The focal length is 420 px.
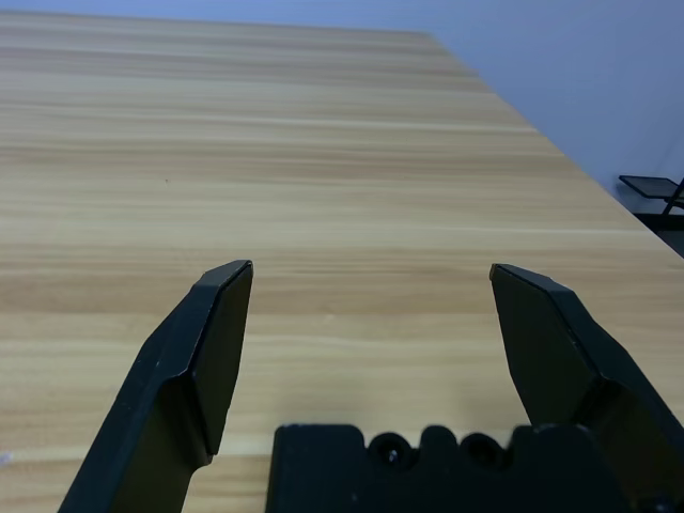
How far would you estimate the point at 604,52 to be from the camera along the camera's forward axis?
79.1cm

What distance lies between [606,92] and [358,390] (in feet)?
3.01

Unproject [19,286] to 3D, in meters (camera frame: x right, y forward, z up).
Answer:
(-0.180, 0.237, -0.018)

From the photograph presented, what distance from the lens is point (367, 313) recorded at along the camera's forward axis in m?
0.23

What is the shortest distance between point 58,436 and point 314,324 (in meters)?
0.12

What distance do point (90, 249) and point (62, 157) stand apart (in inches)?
5.76

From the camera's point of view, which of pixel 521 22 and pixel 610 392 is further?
pixel 521 22

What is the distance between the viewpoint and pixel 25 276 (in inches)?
9.61

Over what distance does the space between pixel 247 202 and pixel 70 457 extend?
7.56 inches

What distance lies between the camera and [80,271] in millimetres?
247

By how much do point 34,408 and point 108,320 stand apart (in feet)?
0.17

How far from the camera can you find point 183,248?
265 mm

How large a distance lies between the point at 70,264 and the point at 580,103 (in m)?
0.94

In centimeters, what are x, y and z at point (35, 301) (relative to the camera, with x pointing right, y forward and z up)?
(-16.4, 22.8, -2.5)

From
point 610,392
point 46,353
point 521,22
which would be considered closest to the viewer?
point 610,392

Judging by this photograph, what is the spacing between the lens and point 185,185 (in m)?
0.33

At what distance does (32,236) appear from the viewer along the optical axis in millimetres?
276

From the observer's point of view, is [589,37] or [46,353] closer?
[46,353]

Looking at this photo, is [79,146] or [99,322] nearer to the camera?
[99,322]

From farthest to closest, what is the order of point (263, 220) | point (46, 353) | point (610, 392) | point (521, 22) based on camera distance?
1. point (521, 22)
2. point (263, 220)
3. point (46, 353)
4. point (610, 392)

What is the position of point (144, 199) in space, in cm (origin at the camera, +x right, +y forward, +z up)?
(-14.2, 31.0, 4.2)

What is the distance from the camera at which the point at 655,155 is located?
90.4 centimetres

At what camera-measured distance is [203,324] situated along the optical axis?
89 mm
